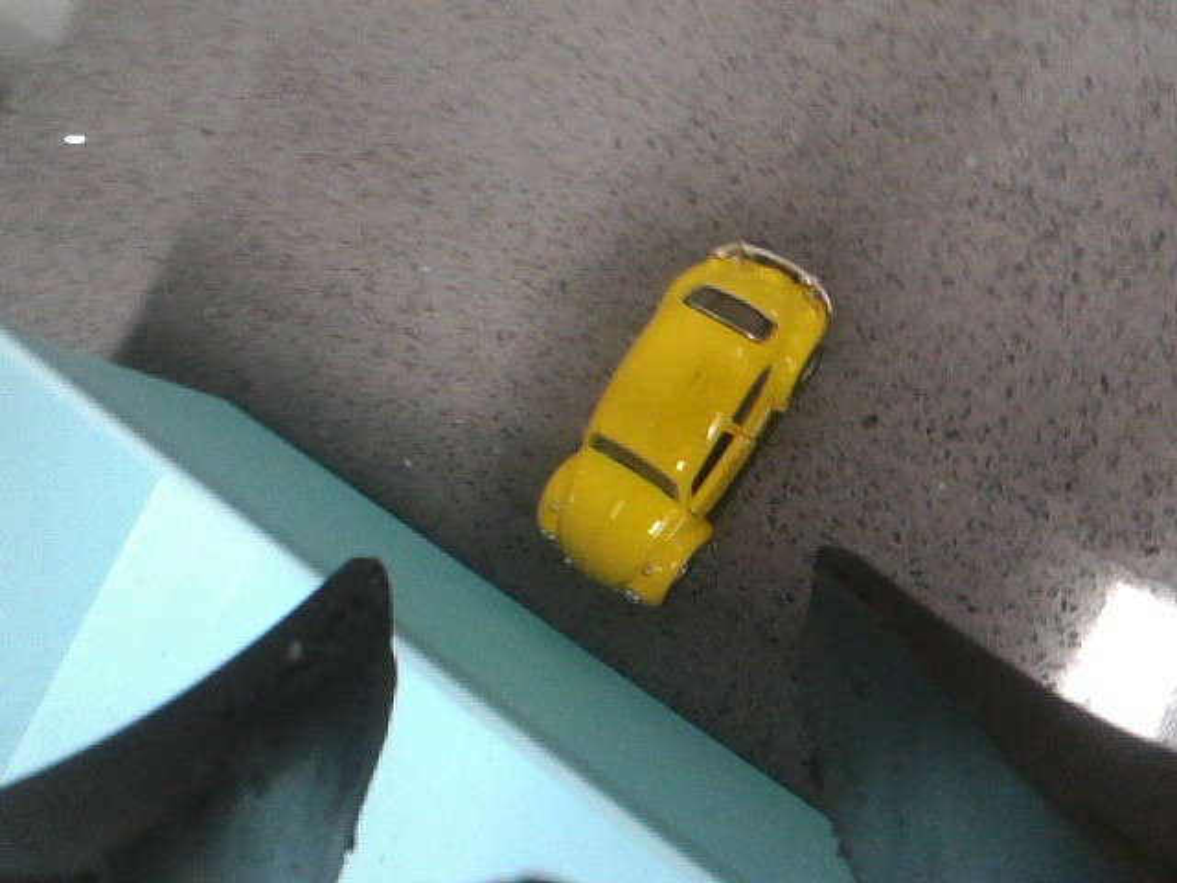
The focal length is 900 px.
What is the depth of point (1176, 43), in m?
0.250
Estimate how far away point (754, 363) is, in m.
0.233
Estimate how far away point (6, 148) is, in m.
0.382
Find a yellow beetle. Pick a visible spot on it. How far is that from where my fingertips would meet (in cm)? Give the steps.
Where the fingertips would meet: pixel (586, 662), depth ≈ 11.6 cm
Yellow beetle: pixel (725, 350), depth ≈ 23.4 cm
Forward = object depth - fingertip depth = 23.4 - 11.6 = 11.8 cm
Right of the fingertips ≈ 3.5 cm
Down from the fingertips ≈ -4.7 cm
Straight-line distance = √(forward² + right² + down²) = √(11.8² + 3.5² + (-4.7)²) = 13.2 cm
